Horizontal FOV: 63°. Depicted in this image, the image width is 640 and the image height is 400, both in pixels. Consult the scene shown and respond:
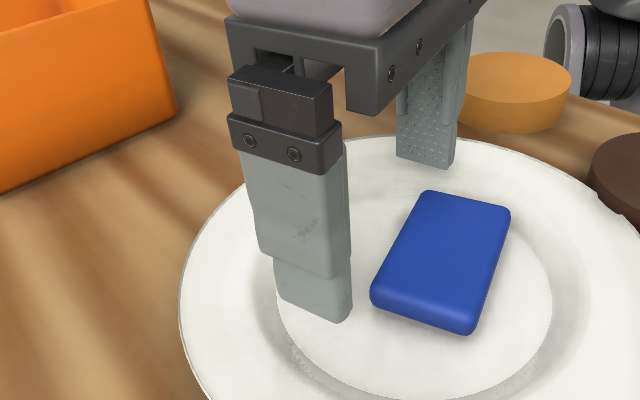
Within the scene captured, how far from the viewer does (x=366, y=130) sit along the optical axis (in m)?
0.344

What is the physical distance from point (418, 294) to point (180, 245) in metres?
0.129

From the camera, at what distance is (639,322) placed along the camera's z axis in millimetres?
192

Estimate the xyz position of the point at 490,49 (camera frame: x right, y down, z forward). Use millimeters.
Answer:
(799, -706, 2435)

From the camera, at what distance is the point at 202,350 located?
0.645ft

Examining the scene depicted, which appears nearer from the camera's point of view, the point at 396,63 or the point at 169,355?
the point at 396,63

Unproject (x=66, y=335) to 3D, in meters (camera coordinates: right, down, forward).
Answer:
(-0.112, 0.060, 0.229)

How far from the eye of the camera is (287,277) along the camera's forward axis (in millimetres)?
186

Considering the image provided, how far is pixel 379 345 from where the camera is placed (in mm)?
207

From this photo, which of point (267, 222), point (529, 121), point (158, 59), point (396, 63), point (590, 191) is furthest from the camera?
point (158, 59)

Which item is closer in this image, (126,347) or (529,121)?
(126,347)

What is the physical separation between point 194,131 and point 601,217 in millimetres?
254

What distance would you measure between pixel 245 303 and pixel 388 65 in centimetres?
12.4

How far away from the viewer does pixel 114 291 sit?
0.248 meters

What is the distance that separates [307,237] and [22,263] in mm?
186

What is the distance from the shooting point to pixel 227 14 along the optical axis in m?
0.545

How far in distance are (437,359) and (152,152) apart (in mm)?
231

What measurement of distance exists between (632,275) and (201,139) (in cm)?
26.0

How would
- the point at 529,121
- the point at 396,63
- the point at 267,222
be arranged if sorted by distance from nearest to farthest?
1. the point at 396,63
2. the point at 267,222
3. the point at 529,121

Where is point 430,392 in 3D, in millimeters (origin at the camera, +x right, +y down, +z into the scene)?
(40, 70, 189)

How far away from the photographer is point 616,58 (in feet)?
2.048

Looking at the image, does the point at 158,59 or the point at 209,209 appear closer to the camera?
the point at 209,209

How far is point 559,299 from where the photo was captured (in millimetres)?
215
